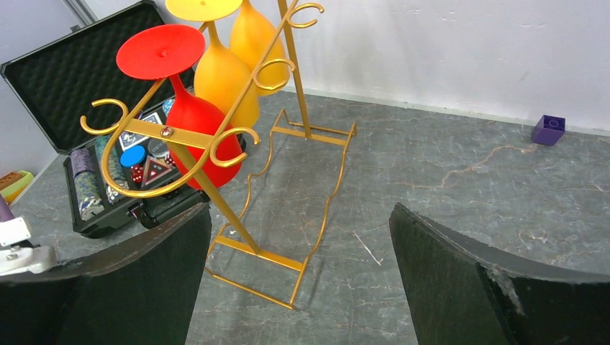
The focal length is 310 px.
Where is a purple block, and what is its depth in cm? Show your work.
Position in the image: (549, 129)
Opposite edges: (545, 145), (551, 116)
Span in pixels = sqrt((551 - 545)^2 + (145 - 116)^2) = 30 px
Physical span ≈ 5.0 cm
Depth = focal length * physical span / span in pixels = 310 * 5.0 / 30 = 51.7 cm
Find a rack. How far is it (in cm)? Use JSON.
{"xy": [180, 138], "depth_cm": 22.3}
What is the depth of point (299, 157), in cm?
61.1
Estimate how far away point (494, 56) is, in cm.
52.1
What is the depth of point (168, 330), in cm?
10.1
